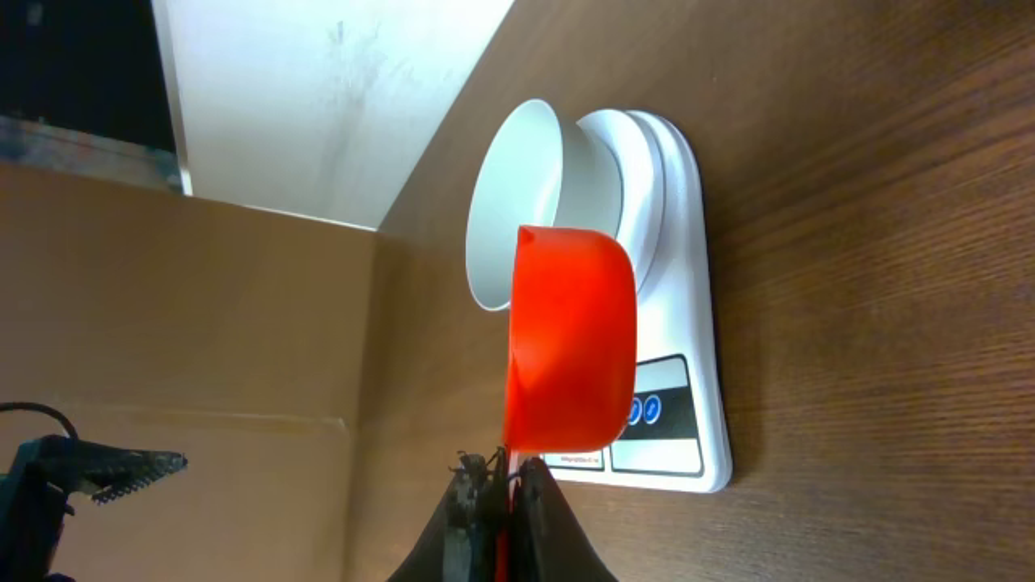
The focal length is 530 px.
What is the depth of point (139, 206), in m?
0.97
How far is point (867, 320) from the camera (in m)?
0.19
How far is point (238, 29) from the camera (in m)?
0.65
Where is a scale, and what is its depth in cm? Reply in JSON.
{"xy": [667, 455], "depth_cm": 25.2}
